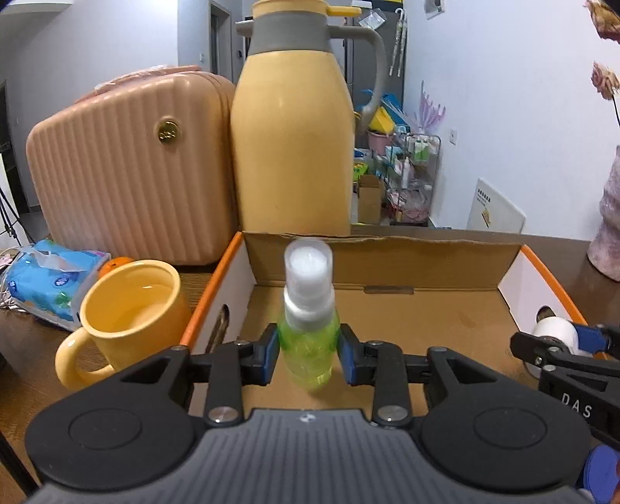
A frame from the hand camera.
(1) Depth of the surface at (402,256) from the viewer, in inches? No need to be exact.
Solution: approximately 12 inches
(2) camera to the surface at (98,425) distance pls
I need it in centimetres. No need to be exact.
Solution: approximately 4 centimetres
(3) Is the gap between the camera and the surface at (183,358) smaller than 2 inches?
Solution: nope
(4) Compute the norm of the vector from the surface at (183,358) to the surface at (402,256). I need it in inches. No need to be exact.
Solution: approximately 10 inches
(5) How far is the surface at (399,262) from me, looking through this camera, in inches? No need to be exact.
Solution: approximately 12 inches
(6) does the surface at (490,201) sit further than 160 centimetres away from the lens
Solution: nope
